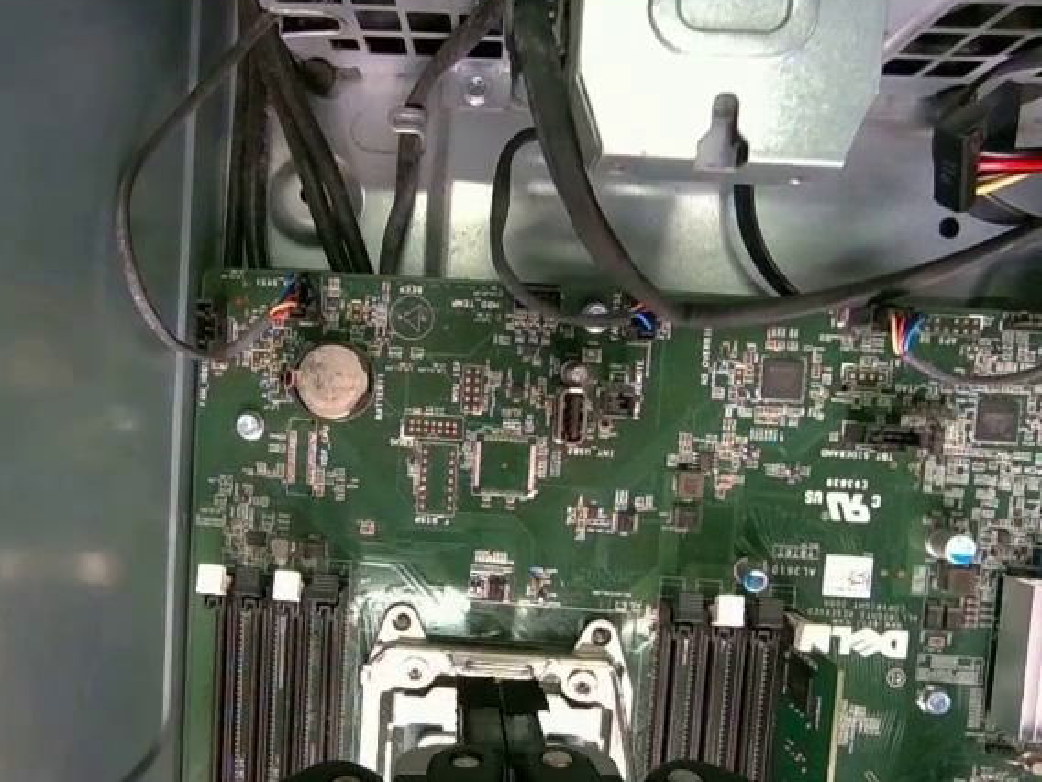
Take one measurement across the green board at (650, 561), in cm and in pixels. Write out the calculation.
True size ≈ 22.4 cm
Opposite edges: (193, 520), (996, 593)
Size in the image = √((996 − 193)² + (593 − 520)²) = 806 px
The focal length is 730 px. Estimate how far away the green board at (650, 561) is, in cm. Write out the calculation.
Depth = focal length × true size ÷ size in the image = 730 × 22.4 ÷ 806 = 20.3 cm
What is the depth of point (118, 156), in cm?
16.1
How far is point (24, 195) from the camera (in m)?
0.13
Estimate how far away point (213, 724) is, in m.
0.21
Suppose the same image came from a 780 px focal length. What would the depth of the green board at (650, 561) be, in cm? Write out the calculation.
Depth = focal length × true size ÷ size in the image = 780 × 22.4 ÷ 806 = 21.7 cm
